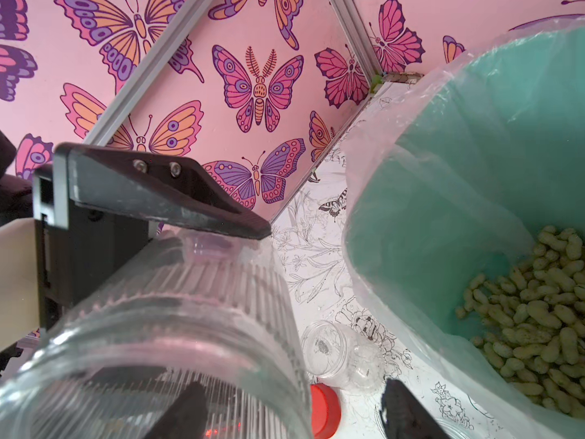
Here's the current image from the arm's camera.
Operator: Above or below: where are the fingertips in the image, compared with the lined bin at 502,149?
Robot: Below.
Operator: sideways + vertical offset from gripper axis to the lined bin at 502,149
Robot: Right: 18.9 cm; up: 4.5 cm.
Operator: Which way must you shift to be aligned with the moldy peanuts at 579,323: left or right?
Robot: Right.
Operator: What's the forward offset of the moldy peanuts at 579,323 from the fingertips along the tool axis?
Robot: Around 15.1 cm.
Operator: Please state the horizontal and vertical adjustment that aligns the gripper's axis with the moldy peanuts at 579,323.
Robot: Right: 28.3 cm; down: 10.3 cm.
